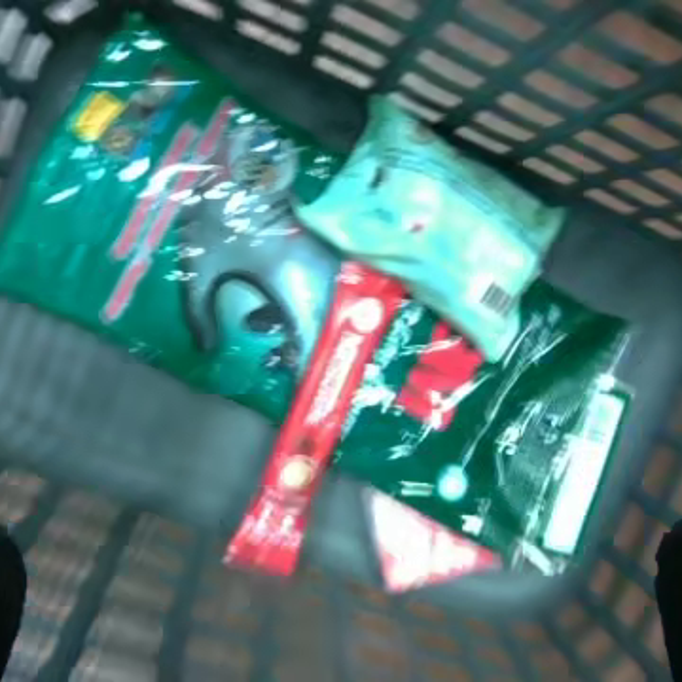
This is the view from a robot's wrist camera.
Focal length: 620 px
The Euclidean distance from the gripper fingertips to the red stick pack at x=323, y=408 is 0.203 metres.
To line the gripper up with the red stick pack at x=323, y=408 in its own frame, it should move 0.010 metres to the left and 0.088 metres down.
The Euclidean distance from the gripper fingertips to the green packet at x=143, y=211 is 0.225 metres.
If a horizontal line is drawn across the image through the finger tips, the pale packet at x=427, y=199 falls above it.
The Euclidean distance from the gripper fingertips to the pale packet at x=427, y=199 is 0.218 metres.
